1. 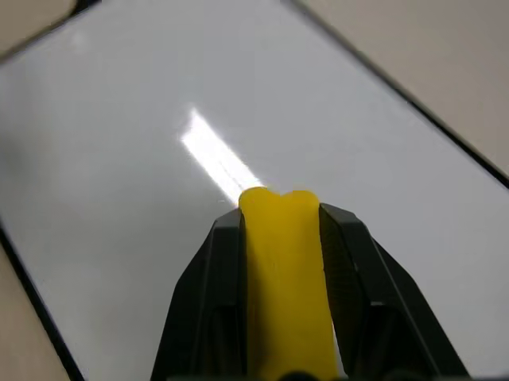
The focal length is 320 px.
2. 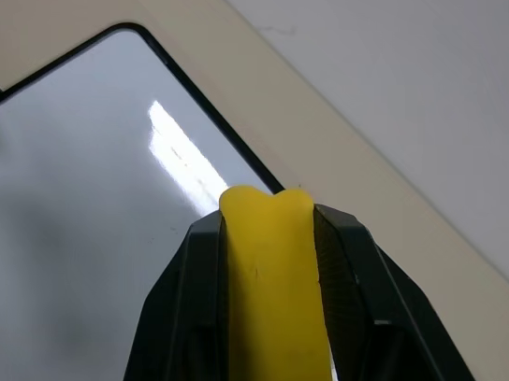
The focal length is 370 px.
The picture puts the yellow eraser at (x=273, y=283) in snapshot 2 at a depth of 9.0 cm.
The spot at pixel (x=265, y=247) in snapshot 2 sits 9.3 cm from the camera.
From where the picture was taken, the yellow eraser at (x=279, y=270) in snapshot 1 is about 8.9 cm away.
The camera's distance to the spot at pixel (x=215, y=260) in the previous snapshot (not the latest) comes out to 7.0 cm.
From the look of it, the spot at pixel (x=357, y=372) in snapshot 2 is 6.9 cm from the camera.
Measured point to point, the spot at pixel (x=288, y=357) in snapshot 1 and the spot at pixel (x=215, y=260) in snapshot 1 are 3.1 cm apart.
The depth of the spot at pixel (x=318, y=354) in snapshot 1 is 7.8 cm.
